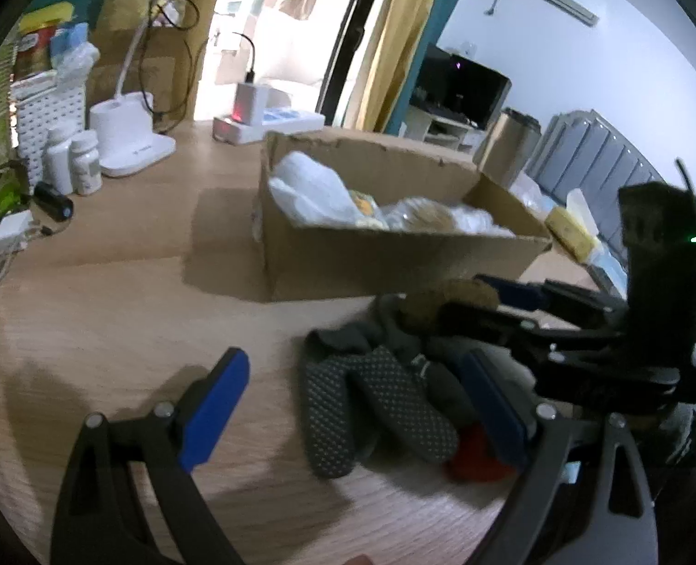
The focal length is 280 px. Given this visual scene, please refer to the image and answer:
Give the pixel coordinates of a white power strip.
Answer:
(267, 125)

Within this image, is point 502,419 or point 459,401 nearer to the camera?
point 502,419

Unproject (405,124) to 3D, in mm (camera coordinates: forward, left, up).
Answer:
(1192, -275, 760)

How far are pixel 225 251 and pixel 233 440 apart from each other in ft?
0.430

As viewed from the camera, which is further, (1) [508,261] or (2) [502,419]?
(1) [508,261]

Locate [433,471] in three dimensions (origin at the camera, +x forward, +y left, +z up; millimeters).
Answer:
(124, -46, -104)

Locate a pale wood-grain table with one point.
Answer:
(101, 310)

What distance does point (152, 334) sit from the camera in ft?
0.430

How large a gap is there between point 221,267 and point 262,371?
8.1cm

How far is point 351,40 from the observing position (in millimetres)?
883

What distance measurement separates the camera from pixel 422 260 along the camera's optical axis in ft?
0.568

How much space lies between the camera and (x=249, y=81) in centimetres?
28.6

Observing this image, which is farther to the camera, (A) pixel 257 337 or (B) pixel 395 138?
(B) pixel 395 138

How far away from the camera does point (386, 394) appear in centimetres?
12.4

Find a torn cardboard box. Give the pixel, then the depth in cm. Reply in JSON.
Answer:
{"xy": [381, 259], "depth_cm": 16.1}

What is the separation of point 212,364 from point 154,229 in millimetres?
128

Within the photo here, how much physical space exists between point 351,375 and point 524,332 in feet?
0.285

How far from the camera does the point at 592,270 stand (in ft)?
1.231

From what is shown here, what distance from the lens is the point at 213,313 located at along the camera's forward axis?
15.5 cm

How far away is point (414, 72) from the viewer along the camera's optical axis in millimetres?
918
